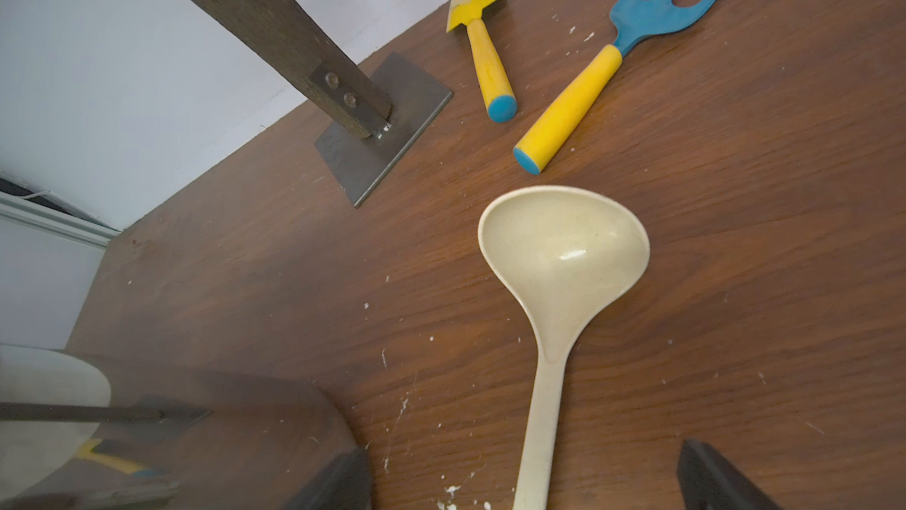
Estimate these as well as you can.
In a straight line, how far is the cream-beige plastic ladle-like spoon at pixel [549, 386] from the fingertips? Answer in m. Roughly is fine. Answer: Measured at the fingertips, my distance to the cream-beige plastic ladle-like spoon at pixel [549, 386] is 0.11 m.
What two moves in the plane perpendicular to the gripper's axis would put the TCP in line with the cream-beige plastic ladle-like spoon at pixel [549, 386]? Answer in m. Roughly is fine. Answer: To line the gripper up with the cream-beige plastic ladle-like spoon at pixel [549, 386] in its own frame, it should move 0.02 m to the right and 0.06 m down.
